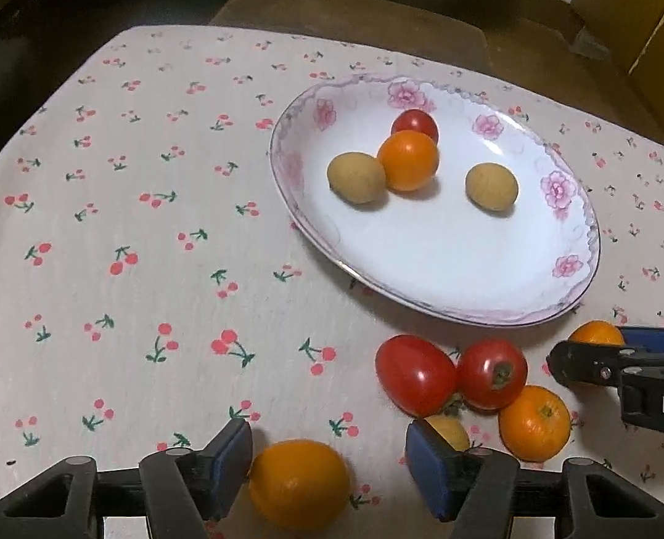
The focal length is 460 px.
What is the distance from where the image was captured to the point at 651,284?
0.264 metres

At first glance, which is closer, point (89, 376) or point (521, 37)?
point (89, 376)

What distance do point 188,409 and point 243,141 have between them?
0.164m

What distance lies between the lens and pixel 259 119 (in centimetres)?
28.3

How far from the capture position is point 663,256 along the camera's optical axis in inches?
11.18

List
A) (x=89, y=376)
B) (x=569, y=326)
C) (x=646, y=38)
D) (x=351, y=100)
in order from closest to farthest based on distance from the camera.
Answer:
(x=89, y=376)
(x=569, y=326)
(x=351, y=100)
(x=646, y=38)

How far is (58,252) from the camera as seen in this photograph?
196mm

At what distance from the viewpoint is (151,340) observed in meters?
0.183

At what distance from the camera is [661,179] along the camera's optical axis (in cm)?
34.4

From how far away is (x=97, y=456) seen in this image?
5.93 inches

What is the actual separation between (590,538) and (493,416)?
141 mm

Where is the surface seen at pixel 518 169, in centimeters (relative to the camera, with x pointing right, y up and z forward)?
(12.0, 6.7, 27.7)

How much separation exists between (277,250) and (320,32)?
0.886 ft

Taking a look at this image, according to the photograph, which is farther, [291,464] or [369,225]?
[369,225]

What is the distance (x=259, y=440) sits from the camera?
169 mm

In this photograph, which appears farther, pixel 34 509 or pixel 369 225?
pixel 369 225

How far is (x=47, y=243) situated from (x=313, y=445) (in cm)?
16.2

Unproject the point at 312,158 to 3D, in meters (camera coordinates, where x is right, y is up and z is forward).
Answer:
(-0.010, 0.060, 0.245)

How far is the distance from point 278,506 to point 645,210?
348 millimetres

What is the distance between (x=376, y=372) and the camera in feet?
0.604

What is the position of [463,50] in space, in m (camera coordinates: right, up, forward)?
(0.132, 0.227, 0.421)

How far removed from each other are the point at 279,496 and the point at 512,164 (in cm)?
24.4

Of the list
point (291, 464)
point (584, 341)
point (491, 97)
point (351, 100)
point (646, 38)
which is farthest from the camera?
point (646, 38)
